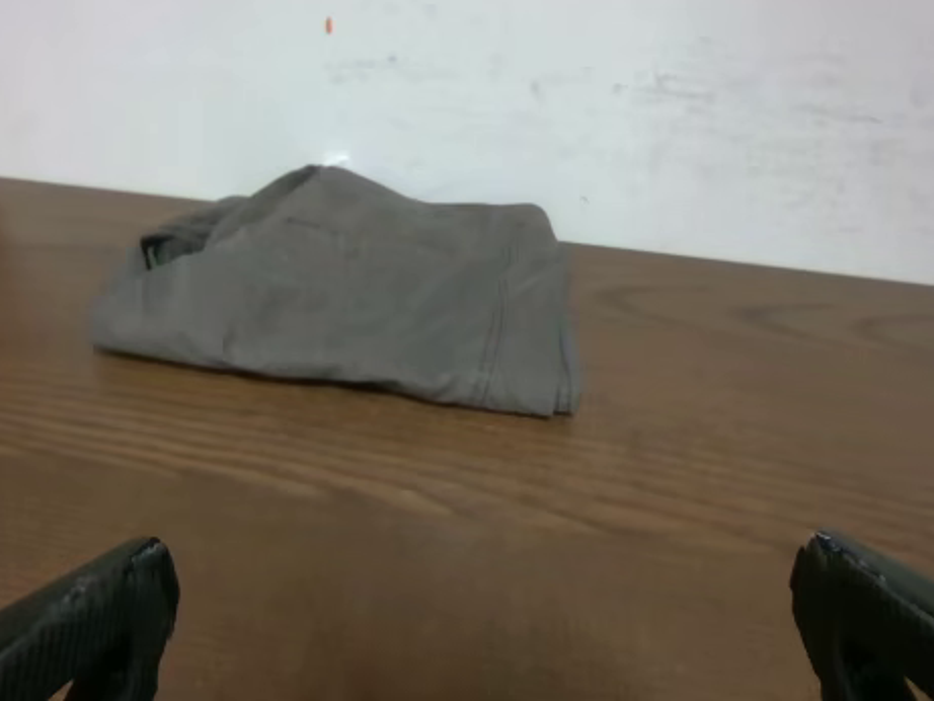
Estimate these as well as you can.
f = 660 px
Input: Would moving the gripper 0.9 meters in its pointing direction leave it still before the cloth located at x=335, y=282? (yes/no)
Output: No.
Input: Lateral shift needed to align the end effector with the cloth located at x=335, y=282 in m? Round it.
Output: Maybe 0.10 meters to the left.
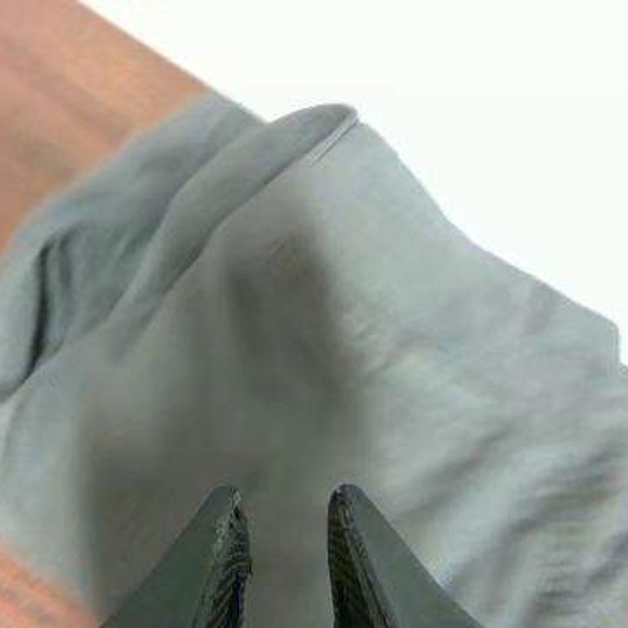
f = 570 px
Input: Would moving the gripper 0.2 meters in its pointing direction leave it still before the fabric located at x=239, y=325? (yes/no)
Output: No.
Input: Lateral shift needed to align the end effector with the fabric located at x=239, y=325 in m? Round it.
Output: Maybe 0.02 meters to the left.
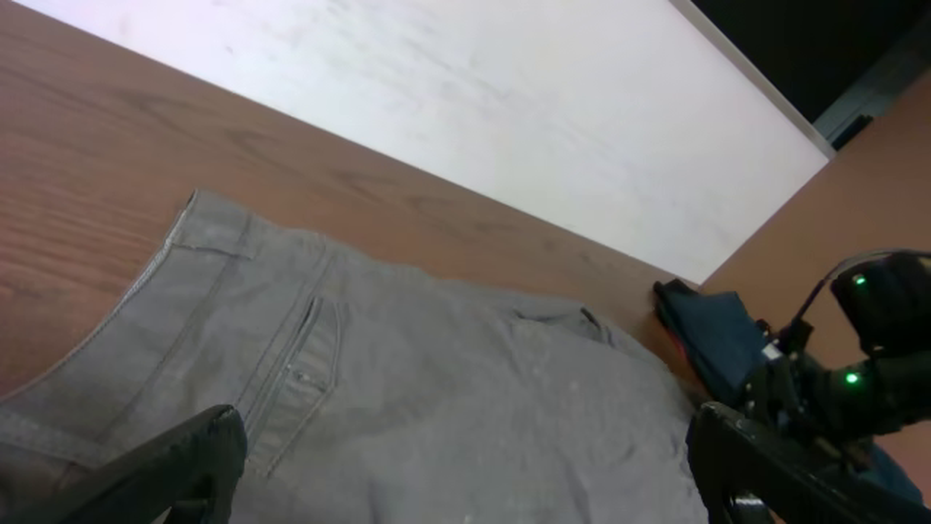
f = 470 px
Input: Would moving the gripper 0.3 meters in its pointing direction leave it still before the cloth located at x=444, y=401? (yes/no)
Output: No.
Input: Lateral shift needed to align the end effector with the cloth located at x=444, y=401 in m? Round it.
Output: Maybe 0.02 meters to the left.
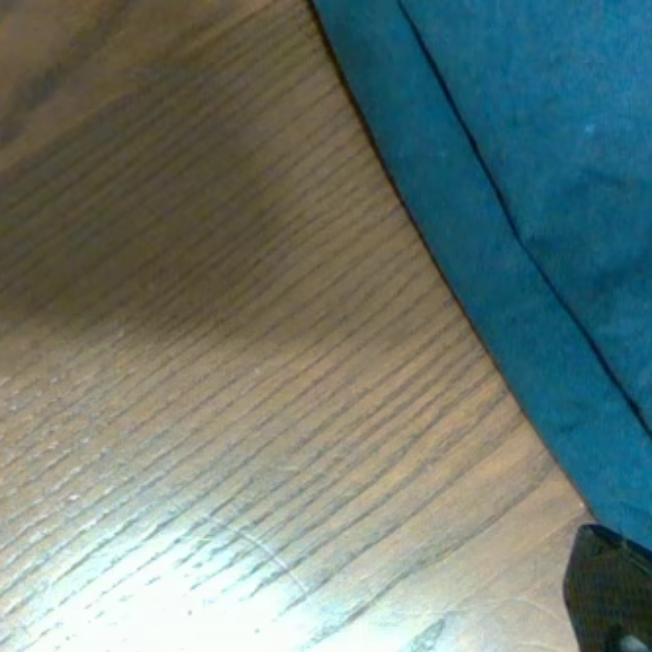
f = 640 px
Input: Would moving the gripper 0.061 meters in its pointing direction leave it still before the fabric located at x=631, y=143? (yes/no)
Output: Yes.
Input: Lateral shift needed to align the end effector with the fabric located at x=631, y=143 in m? Round it.
Output: Maybe 0.11 meters to the right.
